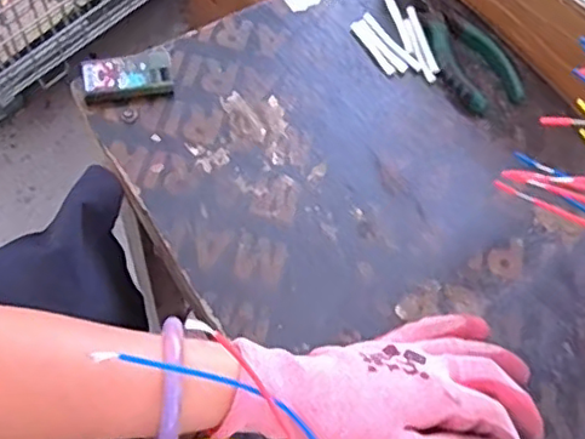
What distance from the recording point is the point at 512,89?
1.777ft

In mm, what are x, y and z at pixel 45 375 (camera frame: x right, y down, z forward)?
(-119, 74, 331)

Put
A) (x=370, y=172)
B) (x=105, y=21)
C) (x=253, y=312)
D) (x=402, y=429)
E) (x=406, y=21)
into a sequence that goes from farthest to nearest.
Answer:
(x=105, y=21)
(x=406, y=21)
(x=370, y=172)
(x=253, y=312)
(x=402, y=429)

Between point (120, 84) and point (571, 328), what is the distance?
348 millimetres

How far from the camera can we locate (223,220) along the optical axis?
467 millimetres

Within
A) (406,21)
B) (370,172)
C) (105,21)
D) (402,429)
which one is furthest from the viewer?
(105,21)

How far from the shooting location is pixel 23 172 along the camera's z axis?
1105mm

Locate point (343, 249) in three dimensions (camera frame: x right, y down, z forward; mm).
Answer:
(33, 19, 471)

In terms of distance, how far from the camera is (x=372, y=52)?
0.545 m

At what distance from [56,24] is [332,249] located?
2.521 ft

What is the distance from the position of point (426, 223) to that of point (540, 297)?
8.5 centimetres

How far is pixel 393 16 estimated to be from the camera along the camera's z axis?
562mm

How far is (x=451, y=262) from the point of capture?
0.472 metres

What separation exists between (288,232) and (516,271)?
6.01 inches

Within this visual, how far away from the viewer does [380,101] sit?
528 millimetres

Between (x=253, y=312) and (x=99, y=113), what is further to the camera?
(x=99, y=113)

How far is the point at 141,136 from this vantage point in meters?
0.489

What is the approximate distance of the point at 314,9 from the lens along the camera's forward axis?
1.838 ft

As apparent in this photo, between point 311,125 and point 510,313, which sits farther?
point 311,125

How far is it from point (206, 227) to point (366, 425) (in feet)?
0.555

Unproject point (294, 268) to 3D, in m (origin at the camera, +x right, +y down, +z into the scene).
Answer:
(0.001, 0.031, 0.459)

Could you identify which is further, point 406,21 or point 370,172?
point 406,21

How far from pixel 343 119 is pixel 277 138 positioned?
0.054 meters
